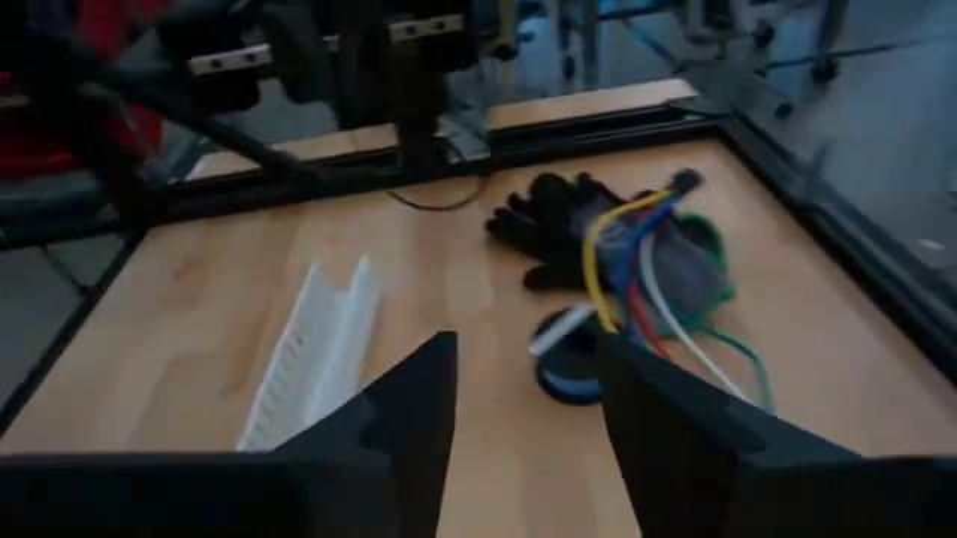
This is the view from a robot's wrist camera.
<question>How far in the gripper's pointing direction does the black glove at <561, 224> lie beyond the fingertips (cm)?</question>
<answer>about 36.4 cm</answer>
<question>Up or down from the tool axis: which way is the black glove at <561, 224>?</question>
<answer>down</answer>
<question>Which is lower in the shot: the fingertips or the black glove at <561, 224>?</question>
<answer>the fingertips</answer>
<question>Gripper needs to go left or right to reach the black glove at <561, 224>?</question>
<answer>right</answer>
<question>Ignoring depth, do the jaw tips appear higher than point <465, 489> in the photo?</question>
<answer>yes</answer>
